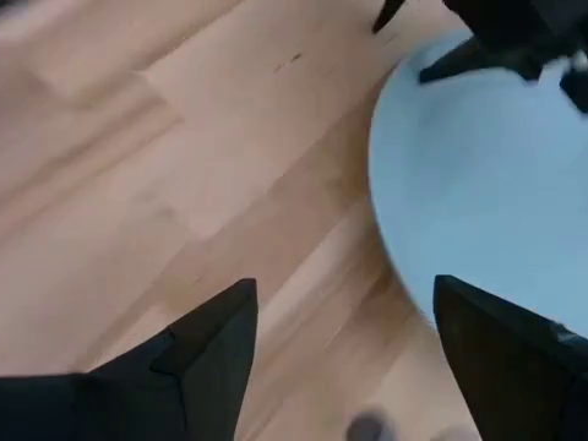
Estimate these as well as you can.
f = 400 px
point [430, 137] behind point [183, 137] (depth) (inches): 2.3
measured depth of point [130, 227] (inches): 7.3
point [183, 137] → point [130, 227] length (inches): 2.0
